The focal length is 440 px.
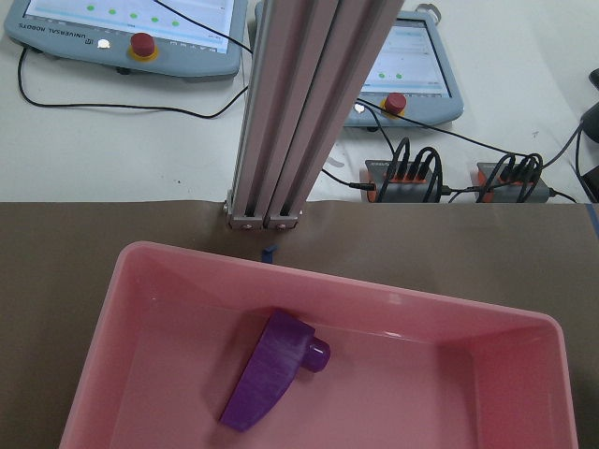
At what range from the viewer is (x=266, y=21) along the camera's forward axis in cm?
21.8

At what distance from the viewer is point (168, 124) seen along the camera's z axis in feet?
1.894

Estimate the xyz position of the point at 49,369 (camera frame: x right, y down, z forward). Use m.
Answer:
(-0.192, 0.110, 0.332)

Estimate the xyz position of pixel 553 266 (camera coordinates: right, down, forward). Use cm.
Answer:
(28.0, 4.3, 48.0)

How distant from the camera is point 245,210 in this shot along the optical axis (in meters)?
0.388

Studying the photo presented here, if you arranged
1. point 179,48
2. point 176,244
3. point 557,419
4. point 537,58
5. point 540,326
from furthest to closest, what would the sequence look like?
1. point 537,58
2. point 179,48
3. point 176,244
4. point 540,326
5. point 557,419

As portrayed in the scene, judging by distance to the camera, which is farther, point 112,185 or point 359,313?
point 112,185

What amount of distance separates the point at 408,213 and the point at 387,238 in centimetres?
4.1

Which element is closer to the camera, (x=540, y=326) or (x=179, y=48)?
(x=540, y=326)

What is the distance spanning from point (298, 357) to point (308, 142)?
167 millimetres

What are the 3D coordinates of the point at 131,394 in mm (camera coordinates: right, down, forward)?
(-130, 129, 336)

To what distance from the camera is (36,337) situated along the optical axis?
1.114 feet

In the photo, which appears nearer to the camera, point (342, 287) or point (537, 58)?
point (342, 287)

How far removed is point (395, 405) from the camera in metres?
0.377

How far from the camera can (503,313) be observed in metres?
0.327

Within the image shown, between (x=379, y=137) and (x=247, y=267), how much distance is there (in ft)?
1.319

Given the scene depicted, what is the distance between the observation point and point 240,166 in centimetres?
32.7

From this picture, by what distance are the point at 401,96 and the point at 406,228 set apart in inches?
9.46

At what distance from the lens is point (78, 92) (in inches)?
22.43

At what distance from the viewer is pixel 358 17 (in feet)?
0.728

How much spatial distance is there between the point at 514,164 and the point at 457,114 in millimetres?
116

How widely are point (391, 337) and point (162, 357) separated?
202 mm

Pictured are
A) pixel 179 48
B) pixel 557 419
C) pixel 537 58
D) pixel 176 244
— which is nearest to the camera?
pixel 557 419
